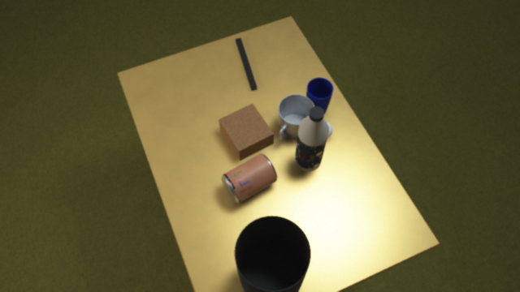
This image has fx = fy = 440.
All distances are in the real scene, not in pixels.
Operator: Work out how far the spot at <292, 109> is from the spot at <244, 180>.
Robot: 10 inches
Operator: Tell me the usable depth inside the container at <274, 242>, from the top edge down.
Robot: 7 inches
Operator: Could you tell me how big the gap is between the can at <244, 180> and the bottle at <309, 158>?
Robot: 3 inches
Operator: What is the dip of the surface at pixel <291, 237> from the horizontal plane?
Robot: 89°
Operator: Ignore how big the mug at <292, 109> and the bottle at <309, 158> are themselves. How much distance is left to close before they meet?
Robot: 1 inch
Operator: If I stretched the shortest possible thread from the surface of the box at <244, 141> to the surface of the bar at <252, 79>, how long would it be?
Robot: 3 inches
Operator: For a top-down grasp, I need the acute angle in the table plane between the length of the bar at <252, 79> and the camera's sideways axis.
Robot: 75°
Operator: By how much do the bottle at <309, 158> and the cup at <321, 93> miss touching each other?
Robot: 3 inches
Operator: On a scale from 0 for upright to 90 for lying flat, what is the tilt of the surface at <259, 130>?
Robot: 90°
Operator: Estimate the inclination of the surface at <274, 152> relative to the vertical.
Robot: 90°
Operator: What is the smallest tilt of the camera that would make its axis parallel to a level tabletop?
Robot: 61°
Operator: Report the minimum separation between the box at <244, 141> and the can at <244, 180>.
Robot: 1 inch
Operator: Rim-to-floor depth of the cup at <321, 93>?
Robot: 3 inches
